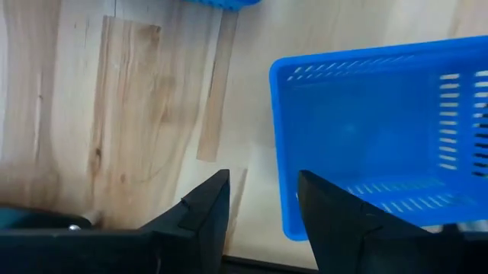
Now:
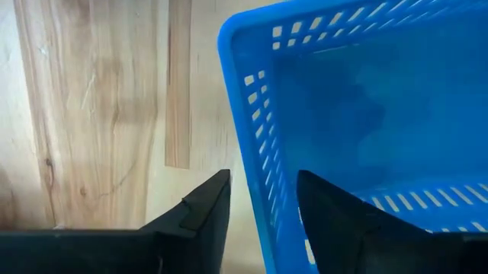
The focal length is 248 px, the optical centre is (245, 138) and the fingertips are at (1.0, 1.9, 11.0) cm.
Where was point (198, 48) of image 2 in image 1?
[233, 74]
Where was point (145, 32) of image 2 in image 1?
[197, 60]
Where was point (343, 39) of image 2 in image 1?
[332, 79]
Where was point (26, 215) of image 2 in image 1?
[65, 199]
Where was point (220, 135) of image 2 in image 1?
[242, 137]
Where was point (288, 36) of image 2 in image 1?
[302, 73]
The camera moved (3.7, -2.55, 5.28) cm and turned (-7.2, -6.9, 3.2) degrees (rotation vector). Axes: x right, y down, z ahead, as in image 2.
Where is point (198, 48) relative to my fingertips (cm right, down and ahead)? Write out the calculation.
Match in image 1: (233, 74)
Lens distortion: small
Without the rotation = (233, 74) rotated by (7.2, 6.9, -3.2) degrees = (258, 39)
Parallax in x = 258 - 198 = 60 px
Pixels from centre = 258 - 245 = 13 px
Depth = (focal length · move right - pixels from centre · move ahead) / parallax = (248 · 3.7 - 13 · 5.28) / 60 = (917.6 - 68.64) / 60 = 848.96 / 60 = 14.1 cm
Right of the camera = (x - centre x) · depth / focal length = (198 - 245) · 14.1 / 248 = -2.7 cm
Down from the camera = (y - centre y) · depth / focal length = (48 - 138) · 14.1 / 248 = -5.1 cm
From the fingertips = (right, down, depth) - fingertips = (-2.7, -5.1, 14.1) - (1.0, 1.9, 11.0) = (-3.7, -7.0, 3.1) cm
Between the fingers? no
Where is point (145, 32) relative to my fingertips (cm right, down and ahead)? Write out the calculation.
Match in image 1: (197, 60)
Lens distortion: small
Without the rotation = (197, 60) rotated by (7.2, 6.9, -3.2) degrees = (221, 28)
Parallax in x = 221 - 145 = 76 px
Pixels from centre = 221 - 245 = -24 px
Depth = (focal length · move right - pixels from centre · move ahead) / parallax = (248 · 3.7 - (-24) · 5.28) / 76 = (917.6 - (-126.72)) / 76 = 1044.32 / 76 = 13.7 cm
Right of the camera ≈ -5.6 cm
Down from the camera ≈ -6.0 cm
From the fingertips = (right, down, depth) - fingertips = (-5.6, -6.0, 13.7) - (1.0, 1.9, 11.0) = (-6.6, -7.9, 2.7) cm
Between the fingers? no
